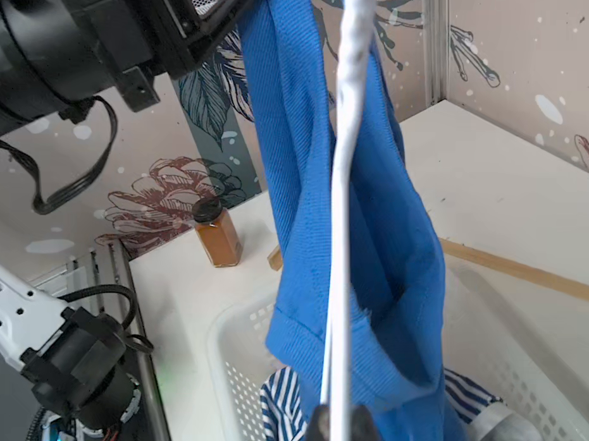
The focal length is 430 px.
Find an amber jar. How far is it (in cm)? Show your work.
Location: (214, 222)
Endpoints: (204, 199), (230, 266)
Span in the image = √((230 - 204)² + (266 - 199)²) = 72 px
Physical span ≈ 10.7 cm
Depth = focal length · physical span / span in the image = 430 · 10.7 / 72 = 63.9 cm
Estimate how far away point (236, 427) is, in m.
0.378
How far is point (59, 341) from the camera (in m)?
0.423
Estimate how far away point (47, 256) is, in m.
0.722
